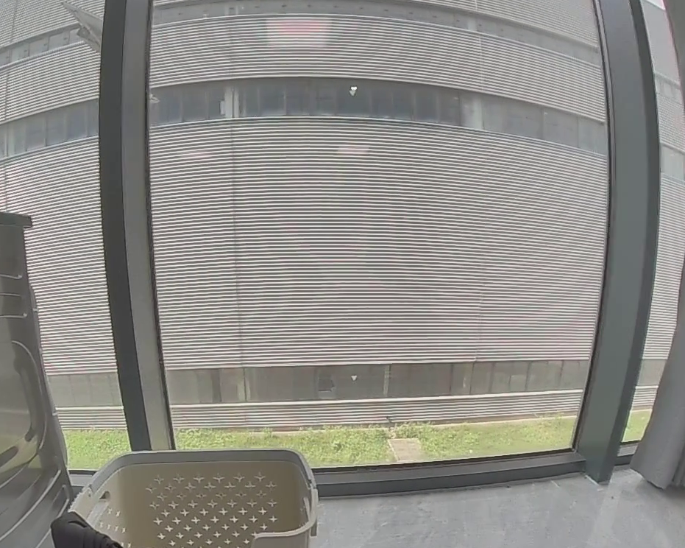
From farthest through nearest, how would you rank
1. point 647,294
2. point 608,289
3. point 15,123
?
point 608,289, point 647,294, point 15,123

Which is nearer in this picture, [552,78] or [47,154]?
[47,154]

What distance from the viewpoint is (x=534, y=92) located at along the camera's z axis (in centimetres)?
114.1

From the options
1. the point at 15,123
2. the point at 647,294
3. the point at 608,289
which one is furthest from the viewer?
the point at 608,289

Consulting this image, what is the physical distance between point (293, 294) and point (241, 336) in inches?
7.39

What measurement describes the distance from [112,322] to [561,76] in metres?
1.509

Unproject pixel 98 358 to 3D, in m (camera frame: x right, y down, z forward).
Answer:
(-0.702, 0.210, 0.952)

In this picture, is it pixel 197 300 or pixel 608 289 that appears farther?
pixel 608 289

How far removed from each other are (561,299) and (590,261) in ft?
0.555

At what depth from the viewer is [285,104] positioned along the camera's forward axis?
1.025m

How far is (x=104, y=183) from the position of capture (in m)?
0.828

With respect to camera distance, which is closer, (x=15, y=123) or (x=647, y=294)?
(x=15, y=123)

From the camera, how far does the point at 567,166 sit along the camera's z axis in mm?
1170

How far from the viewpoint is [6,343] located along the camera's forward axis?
57.4 cm

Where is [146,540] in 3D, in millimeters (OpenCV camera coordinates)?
(-393, 513, 572)

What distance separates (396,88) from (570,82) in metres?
0.606

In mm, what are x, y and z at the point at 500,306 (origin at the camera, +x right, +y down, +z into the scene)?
(486, 83, 1153)

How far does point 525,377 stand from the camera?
3.879 ft

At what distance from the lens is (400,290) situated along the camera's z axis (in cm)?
109.8

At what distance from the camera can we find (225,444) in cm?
103.2

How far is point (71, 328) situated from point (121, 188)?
0.446m

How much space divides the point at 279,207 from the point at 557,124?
90.3 cm

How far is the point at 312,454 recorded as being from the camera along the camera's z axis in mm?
1076
